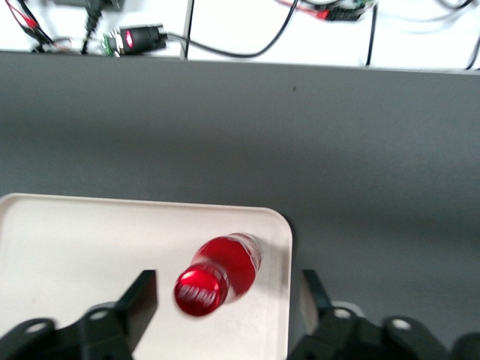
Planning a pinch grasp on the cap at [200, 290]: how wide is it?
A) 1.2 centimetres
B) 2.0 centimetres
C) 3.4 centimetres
C) 3.4 centimetres
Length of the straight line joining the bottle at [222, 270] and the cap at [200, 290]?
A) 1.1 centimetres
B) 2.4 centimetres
B) 2.4 centimetres
